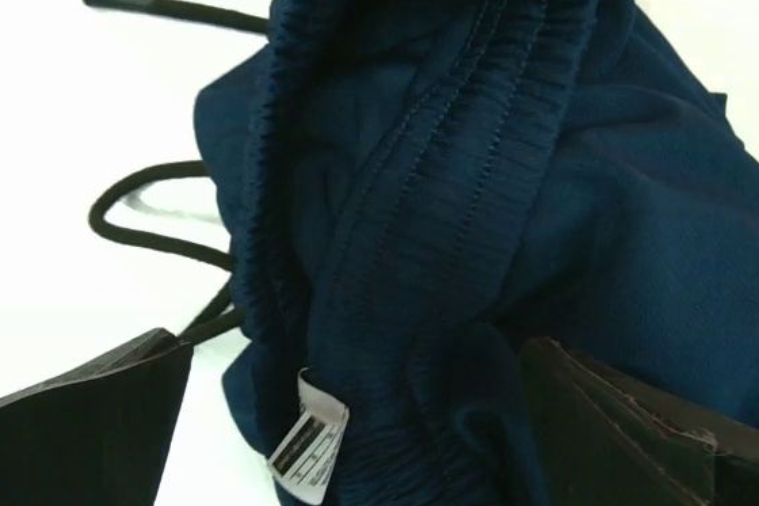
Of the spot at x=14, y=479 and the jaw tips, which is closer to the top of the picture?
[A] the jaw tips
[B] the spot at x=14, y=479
A
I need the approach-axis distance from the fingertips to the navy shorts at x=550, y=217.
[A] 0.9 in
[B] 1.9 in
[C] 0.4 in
A
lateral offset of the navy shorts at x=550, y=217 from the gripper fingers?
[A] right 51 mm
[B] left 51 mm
A
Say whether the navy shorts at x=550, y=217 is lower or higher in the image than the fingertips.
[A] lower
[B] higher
B
